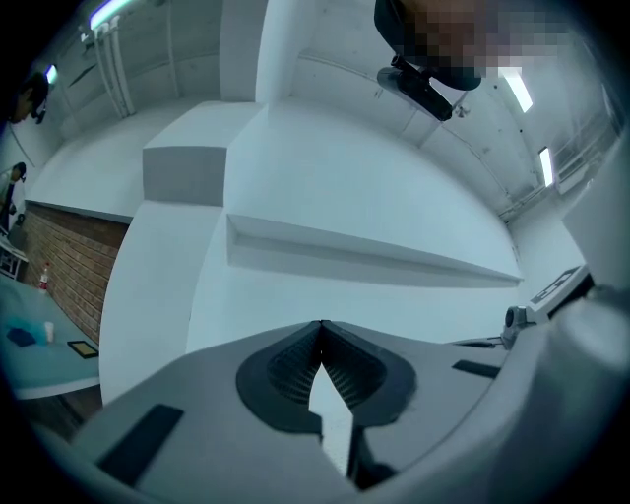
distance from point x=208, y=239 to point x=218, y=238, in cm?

Roughly 4.8 cm

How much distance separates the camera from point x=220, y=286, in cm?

Roughly 50.5 cm

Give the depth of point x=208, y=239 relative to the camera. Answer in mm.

Roughly 400 mm

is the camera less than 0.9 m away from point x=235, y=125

Yes

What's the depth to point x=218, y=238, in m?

Roughly 0.447 m

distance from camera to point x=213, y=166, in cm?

Roughly 39.1 cm

